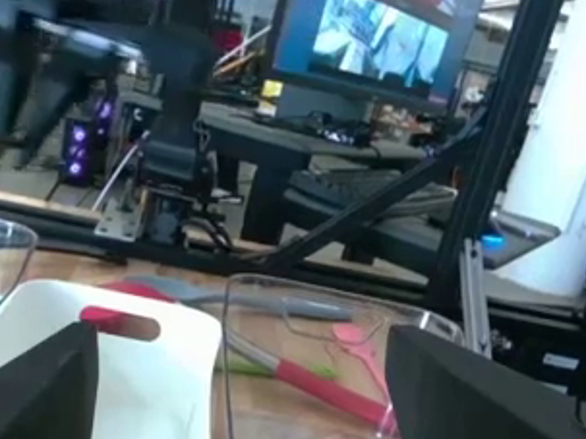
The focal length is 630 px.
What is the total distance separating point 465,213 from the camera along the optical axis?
0.806 m

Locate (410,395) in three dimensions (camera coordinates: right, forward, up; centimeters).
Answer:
(1.8, 10.1, -2.8)

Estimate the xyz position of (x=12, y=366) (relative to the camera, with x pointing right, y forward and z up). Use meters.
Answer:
(-0.038, 0.080, -0.020)

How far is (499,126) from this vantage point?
0.768 m

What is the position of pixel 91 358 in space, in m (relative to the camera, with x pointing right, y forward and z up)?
(-0.032, 0.094, -0.022)

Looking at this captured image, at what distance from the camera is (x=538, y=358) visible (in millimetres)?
1052

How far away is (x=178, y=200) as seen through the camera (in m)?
0.733

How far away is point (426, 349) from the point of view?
0.098 m

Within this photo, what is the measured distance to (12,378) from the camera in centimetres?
7.6

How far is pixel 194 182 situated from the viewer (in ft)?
2.411

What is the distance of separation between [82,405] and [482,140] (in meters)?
0.748

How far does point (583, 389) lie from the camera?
1.073 m

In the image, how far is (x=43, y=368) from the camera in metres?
0.080
